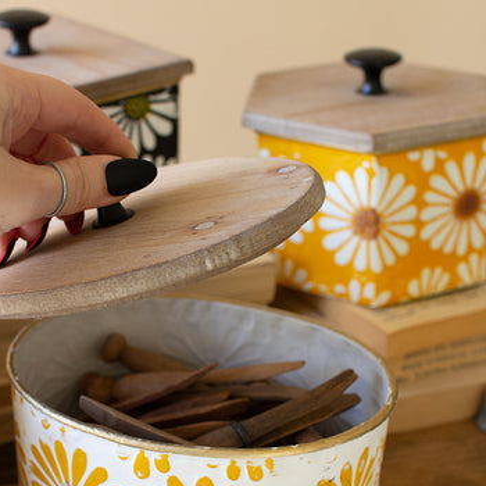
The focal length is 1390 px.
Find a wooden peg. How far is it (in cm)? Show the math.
Pixel: (281, 417)
Endpoints: (199, 445), (356, 376)
Span in the image = √((356 - 199)² + (445 - 376)²) = 171 px
Actual span ≈ 7.9 cm
Depth = focal length · actual span / span in the image = 1390 · 7.9 / 171 = 64.2 cm
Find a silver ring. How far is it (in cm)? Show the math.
Pixel: (63, 189)
Endpoints: (56, 163), (59, 214)
Span in the image = √((59 - 56)² + (214 - 163)²) = 51 px
Actual span ≈ 2.0 cm
Depth = focal length · actual span / span in the image = 1390 · 2.0 / 51 = 54.5 cm
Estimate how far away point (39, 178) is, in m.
0.533
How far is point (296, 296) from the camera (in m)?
0.798
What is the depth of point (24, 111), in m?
0.566
